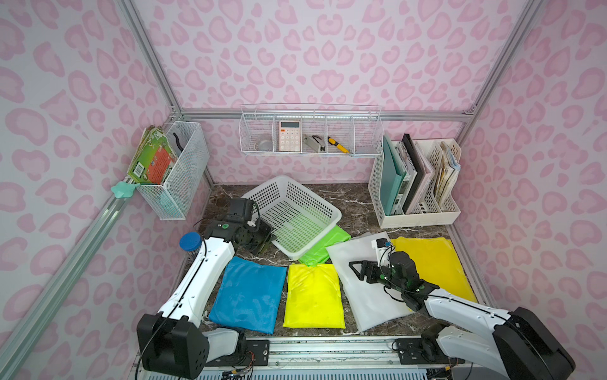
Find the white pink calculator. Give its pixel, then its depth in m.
(290, 133), 0.966 m
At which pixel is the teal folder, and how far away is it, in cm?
(393, 175), 83.4 cm
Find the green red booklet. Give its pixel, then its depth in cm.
(155, 155), 74.4 cm
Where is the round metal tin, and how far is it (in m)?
(261, 144), 0.954 m
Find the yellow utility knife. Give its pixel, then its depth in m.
(330, 140), 1.006 m
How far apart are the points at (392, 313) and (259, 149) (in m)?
0.793
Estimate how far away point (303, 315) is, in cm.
79.3
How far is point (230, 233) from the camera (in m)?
0.545
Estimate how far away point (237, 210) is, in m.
0.621
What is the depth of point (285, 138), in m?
0.970
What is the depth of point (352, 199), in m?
1.157
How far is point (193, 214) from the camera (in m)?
1.129
